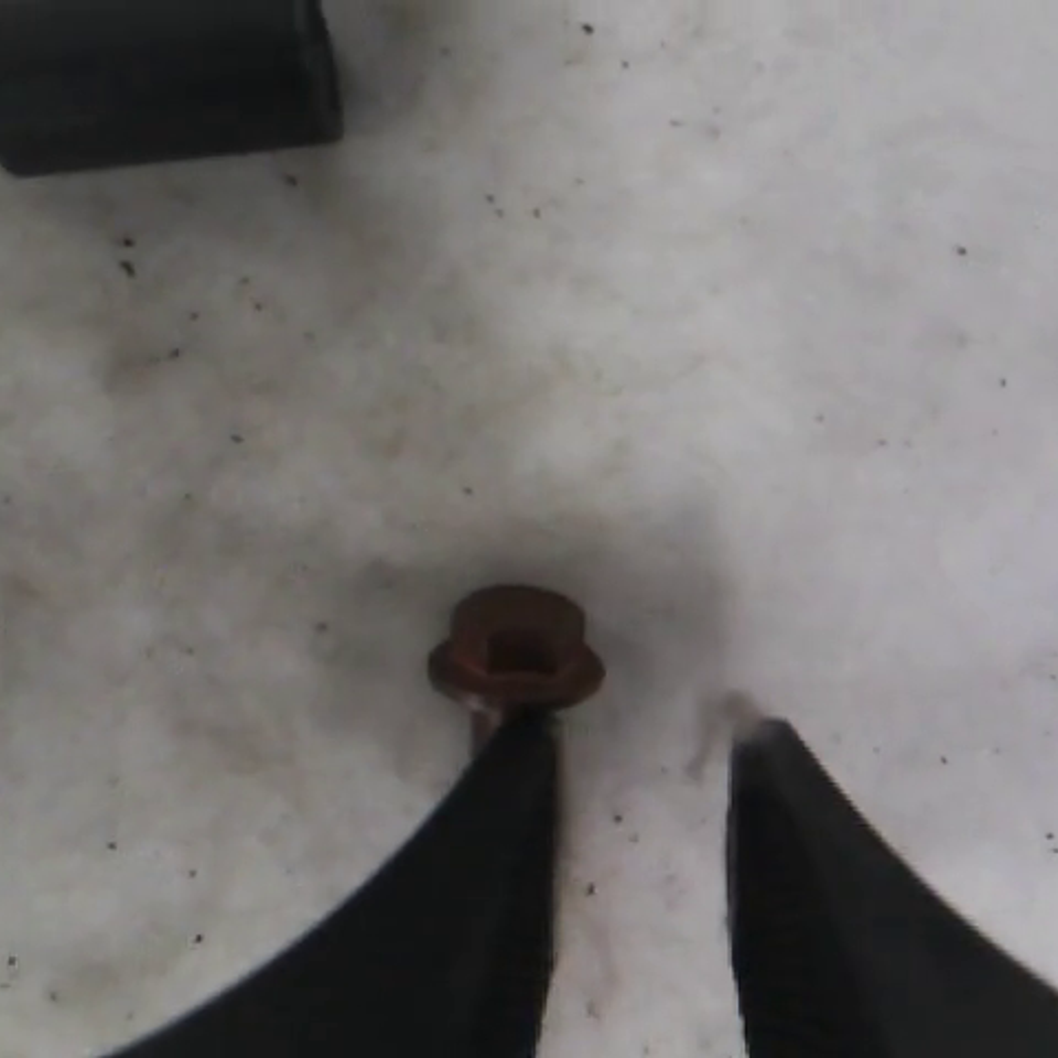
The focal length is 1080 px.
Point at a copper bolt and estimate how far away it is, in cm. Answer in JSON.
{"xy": [519, 649], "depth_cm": 12.9}
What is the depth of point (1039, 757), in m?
0.148
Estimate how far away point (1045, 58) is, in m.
0.132
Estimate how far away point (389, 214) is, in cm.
12.6
